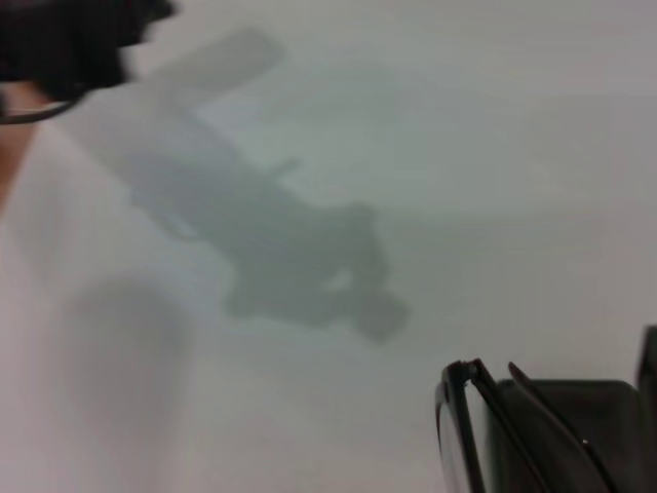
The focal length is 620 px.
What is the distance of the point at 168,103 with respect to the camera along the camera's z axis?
40.4cm

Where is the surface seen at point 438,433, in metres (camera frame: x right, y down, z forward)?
(0.048, 0.086, 0.289)

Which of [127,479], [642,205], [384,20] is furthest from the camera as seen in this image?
[384,20]

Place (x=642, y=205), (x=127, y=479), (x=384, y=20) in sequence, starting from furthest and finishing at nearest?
(x=384, y=20) > (x=642, y=205) > (x=127, y=479)

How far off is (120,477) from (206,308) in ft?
0.290

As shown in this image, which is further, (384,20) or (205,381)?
(384,20)

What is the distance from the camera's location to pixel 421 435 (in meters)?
0.288

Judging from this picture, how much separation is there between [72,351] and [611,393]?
0.260 m

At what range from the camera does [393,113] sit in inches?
15.47

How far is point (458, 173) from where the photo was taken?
367mm

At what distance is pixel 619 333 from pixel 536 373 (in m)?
0.049

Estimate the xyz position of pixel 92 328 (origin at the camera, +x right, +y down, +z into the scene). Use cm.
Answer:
(-12.5, 4.1, 32.2)

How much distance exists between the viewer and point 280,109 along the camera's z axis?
398 millimetres

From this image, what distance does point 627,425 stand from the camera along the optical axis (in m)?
0.278

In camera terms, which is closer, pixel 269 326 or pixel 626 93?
pixel 269 326

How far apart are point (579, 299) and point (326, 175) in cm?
15.5

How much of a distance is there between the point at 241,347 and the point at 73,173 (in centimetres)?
15.9

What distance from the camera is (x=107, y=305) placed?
328mm

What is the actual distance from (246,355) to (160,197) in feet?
0.375

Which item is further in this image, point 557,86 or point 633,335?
point 557,86

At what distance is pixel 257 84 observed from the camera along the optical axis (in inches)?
16.13

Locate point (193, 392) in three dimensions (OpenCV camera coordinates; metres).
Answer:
(-0.069, 0.070, 0.302)

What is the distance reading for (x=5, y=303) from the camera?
331 mm
